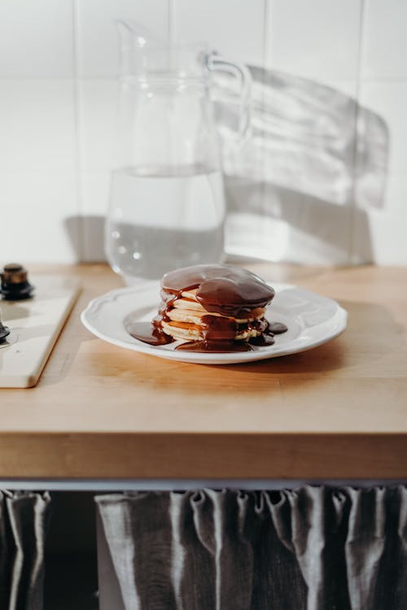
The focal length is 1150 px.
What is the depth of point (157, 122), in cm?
123.3
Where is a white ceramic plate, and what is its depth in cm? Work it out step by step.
Pixel: (283, 308)
Edges: (80, 318), (344, 325)
Size in pixels = sqrt((344 - 80)^2 + (325 - 318)^2) = 264 px
True size ≈ 25.1 cm
Distance from the camera = focal length * true size / size in pixels = 1150 * 25.1 / 264 = 109.3 cm
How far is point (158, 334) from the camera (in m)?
1.059
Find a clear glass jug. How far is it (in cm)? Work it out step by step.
Pixel: (168, 159)
Edges: (156, 278), (173, 46)
Size in pixels = sqrt((173 - 156)^2 + (278 - 46)^2) = 233 px
True size ≈ 24.9 cm
Distance from the camera = focal length * true size / size in pixels = 1150 * 24.9 / 233 = 122.9 cm
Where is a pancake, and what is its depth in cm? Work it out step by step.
Pixel: (213, 305)
Edges: (161, 304), (265, 305)
Size in pixels = sqrt((265 - 161)^2 + (305 - 304)^2) = 104 px
True size ≈ 9.3 cm
Distance from the camera = focal length * true size / size in pixels = 1150 * 9.3 / 104 = 102.8 cm
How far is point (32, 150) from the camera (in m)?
1.342
